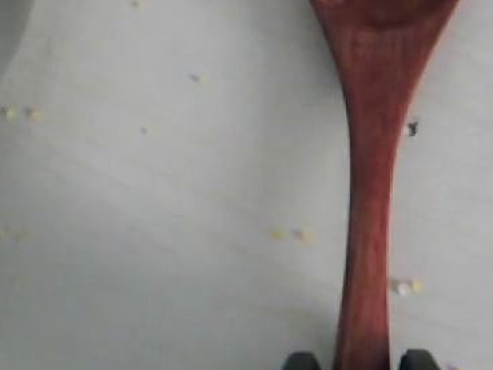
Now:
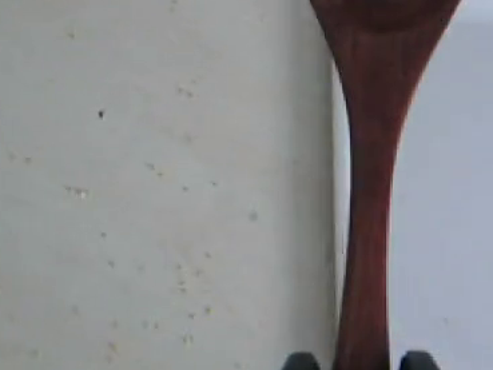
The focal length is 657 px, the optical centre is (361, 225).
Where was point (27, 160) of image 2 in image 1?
[281, 221]
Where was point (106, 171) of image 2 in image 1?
[424, 220]
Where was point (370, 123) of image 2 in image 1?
moved
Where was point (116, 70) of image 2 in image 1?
hidden
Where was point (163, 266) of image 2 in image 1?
out of view
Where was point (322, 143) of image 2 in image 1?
out of view
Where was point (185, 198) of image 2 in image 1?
out of view
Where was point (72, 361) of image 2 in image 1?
out of view
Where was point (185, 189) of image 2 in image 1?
out of view
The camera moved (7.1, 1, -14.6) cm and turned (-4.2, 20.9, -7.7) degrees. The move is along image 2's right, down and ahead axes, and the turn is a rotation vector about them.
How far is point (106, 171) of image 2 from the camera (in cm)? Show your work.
Match in image 1: (424, 220)
Lens distortion: small
With the camera's turn undone = (424, 220) rotated by (4.2, -20.9, 7.7) degrees = (184, 163)
Parallax in x = 184 - 106 = 78 px
Pixels from centre = 184 - 361 = -177 px
Depth = (focal length * move right - pixels from centre * move ahead) / parallax = (657 * 7.1 - (-177) * (-14.6)) / 78 = (4664.7 - 2584.2) / 78 = 2080.5 / 78 = 26.7 cm
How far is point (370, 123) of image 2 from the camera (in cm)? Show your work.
Match in image 1: it moved, so can't triangulate
Depth ~ 10.9 cm
